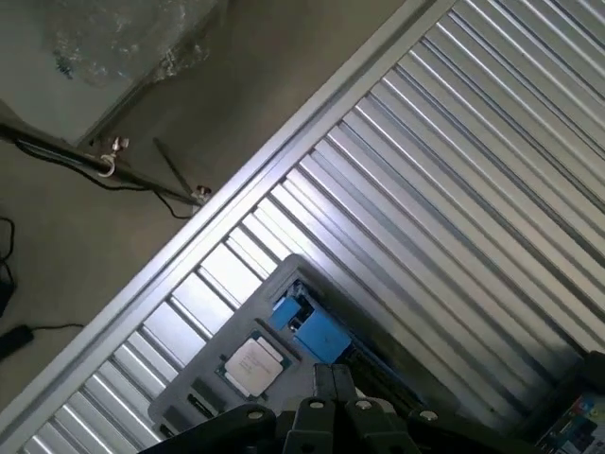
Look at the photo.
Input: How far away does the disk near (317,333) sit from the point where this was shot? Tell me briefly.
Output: About 196 mm.
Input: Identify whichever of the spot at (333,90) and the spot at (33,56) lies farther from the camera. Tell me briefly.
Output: The farther one is the spot at (33,56).
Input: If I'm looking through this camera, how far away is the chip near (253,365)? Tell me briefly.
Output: Somewhere near 330 mm.
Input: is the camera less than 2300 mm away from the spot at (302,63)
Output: Yep.
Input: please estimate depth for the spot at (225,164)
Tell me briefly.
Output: 1215 mm or so.
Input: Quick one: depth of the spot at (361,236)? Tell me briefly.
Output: I'd say 359 mm.
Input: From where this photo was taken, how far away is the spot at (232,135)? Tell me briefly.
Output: About 1224 mm from the camera.
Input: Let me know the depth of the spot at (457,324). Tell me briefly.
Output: Roughly 354 mm.
